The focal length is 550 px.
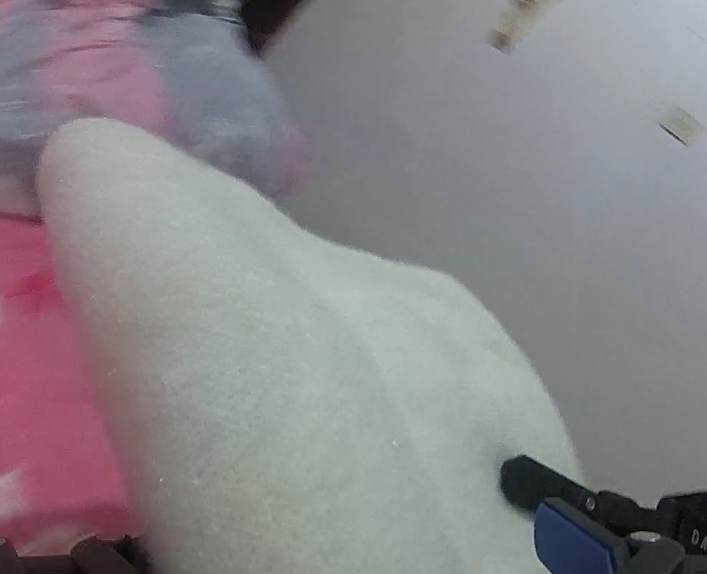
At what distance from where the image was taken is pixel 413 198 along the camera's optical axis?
165.6 centimetres

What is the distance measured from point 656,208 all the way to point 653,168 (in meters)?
0.119

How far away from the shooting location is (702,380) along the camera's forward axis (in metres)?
1.210

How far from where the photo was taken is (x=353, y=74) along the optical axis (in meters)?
1.838

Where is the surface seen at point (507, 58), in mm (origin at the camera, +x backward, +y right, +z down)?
(-1581, 471, -741)

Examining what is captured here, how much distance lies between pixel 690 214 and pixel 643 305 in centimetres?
29.4

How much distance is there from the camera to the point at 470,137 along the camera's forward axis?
160.0cm

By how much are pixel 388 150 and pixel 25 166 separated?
132.7 centimetres

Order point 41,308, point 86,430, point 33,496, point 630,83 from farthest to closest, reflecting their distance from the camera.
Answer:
1. point 630,83
2. point 41,308
3. point 86,430
4. point 33,496

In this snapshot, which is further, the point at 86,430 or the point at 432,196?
the point at 432,196

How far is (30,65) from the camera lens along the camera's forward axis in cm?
53.7

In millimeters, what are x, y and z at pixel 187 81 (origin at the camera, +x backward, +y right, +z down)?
(-719, -235, -300)

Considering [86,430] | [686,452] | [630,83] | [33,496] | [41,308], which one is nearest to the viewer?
[33,496]

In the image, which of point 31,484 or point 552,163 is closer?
point 31,484

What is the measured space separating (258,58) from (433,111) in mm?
833

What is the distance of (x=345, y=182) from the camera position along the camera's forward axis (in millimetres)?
1778

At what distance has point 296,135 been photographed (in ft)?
3.156

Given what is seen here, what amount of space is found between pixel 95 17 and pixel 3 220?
1.113ft

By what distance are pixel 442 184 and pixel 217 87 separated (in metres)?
0.990

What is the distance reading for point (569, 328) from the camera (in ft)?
4.575

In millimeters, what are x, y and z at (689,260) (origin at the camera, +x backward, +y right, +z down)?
(-1267, 894, -104)

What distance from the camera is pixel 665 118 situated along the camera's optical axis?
4.391ft
